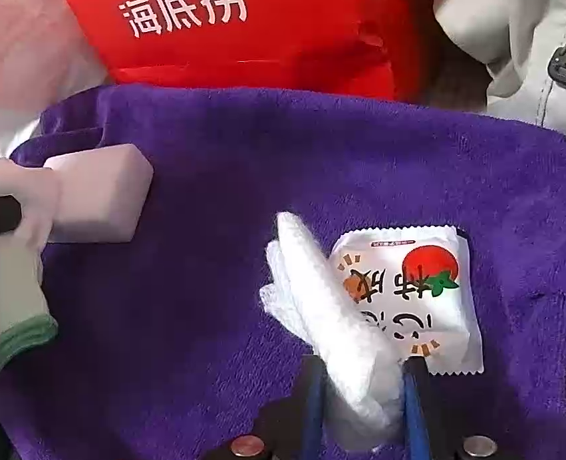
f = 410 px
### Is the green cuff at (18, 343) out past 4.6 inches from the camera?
Yep

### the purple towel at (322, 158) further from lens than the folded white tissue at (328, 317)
Yep

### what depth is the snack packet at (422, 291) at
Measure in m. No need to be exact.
Around 0.15 meters

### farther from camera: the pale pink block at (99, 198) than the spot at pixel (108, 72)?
Nope

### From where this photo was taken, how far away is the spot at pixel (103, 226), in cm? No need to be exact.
Around 21 centimeters

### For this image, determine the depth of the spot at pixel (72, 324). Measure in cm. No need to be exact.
Around 20 centimeters

